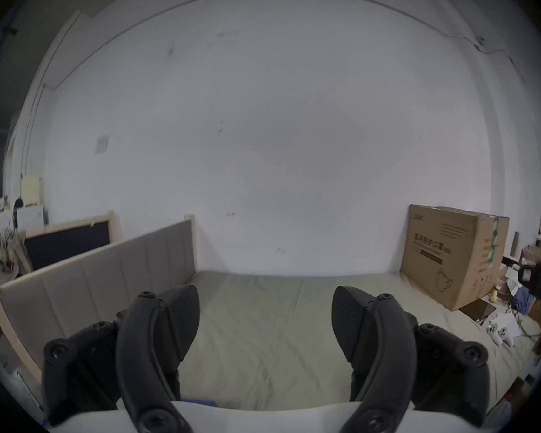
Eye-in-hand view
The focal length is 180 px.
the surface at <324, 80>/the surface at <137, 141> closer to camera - The surface at <324, 80>.
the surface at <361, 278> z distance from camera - 107 cm.
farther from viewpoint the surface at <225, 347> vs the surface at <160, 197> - The surface at <160, 197>.
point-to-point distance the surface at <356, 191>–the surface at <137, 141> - 170 cm.
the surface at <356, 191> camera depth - 107 cm.
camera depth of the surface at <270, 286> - 103 cm.
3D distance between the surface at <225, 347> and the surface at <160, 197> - 110 cm.
